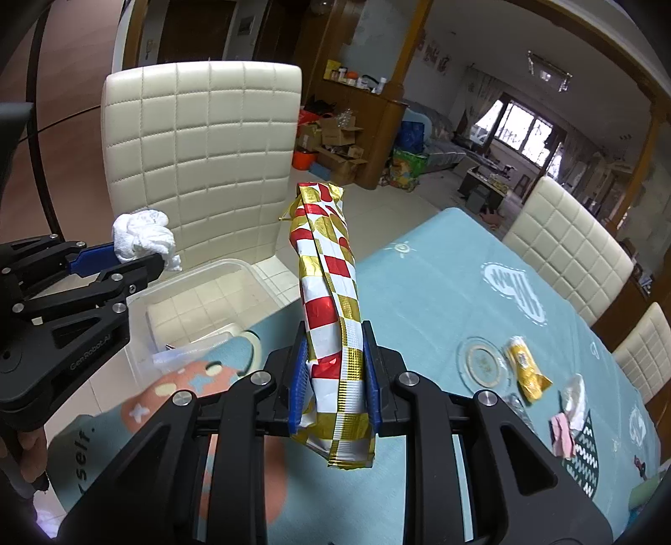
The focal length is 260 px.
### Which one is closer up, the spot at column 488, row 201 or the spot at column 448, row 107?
spot at column 488, row 201

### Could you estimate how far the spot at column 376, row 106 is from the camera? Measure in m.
1.82

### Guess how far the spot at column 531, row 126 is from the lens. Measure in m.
3.57

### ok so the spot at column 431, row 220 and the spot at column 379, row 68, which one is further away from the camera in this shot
spot at column 379, row 68

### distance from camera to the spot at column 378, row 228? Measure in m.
1.84

